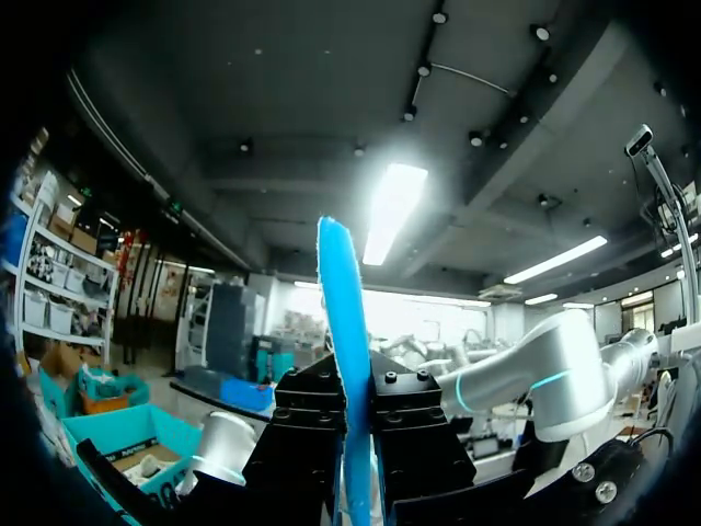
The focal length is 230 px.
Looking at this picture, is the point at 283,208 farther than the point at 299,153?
Yes

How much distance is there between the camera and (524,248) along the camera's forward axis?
290.8cm

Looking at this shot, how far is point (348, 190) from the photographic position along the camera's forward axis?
240.5 centimetres

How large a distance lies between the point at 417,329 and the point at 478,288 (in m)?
1.56

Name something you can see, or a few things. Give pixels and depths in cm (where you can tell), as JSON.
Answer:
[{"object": "insole", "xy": [342, 329], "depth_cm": 8.3}, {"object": "teal box", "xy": [121, 437]}]

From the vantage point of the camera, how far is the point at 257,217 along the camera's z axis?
3.49 m

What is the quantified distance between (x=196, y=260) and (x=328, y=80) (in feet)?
14.16

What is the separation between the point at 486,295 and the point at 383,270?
2342 mm

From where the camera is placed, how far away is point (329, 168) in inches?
93.30

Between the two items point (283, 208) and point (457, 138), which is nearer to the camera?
point (457, 138)

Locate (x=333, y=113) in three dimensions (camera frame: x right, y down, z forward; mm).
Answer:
(-204, -1347, 1666)

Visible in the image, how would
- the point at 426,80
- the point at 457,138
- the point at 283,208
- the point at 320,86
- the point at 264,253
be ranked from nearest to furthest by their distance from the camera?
1. the point at 426,80
2. the point at 320,86
3. the point at 457,138
4. the point at 283,208
5. the point at 264,253

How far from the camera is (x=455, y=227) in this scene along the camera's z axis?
2.64m

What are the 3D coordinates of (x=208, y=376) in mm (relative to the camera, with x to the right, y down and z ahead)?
(-1044, 751, 1256)

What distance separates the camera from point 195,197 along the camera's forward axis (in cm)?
226.5

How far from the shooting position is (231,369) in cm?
146.0

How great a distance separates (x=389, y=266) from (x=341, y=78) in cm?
364.8

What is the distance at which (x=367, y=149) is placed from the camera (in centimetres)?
205.3
